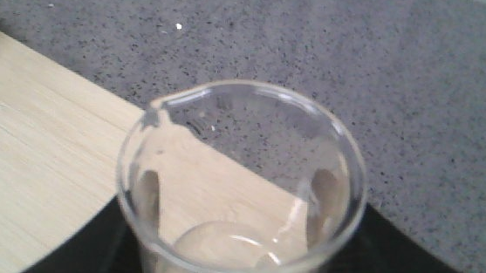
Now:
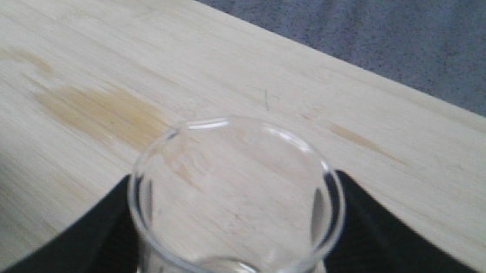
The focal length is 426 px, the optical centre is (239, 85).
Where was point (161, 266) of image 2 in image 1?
moved
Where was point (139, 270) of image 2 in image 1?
on the gripper
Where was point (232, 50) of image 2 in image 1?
[106, 179]
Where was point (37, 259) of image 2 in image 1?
on the gripper
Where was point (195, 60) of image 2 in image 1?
[41, 215]
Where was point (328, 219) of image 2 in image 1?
on the gripper
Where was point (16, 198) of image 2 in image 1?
out of view
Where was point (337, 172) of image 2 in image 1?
on the gripper
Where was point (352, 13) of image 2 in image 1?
[290, 52]
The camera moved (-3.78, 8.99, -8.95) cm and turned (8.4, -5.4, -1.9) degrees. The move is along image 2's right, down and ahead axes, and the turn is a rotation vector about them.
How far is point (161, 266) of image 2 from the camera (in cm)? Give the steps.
In image 1: it moved, so can't triangulate
Estimated depth ~ 8.7 cm
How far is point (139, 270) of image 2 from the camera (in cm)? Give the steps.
In image 1: it moves with the camera, so can't triangulate
Estimated depth ~ 11.2 cm
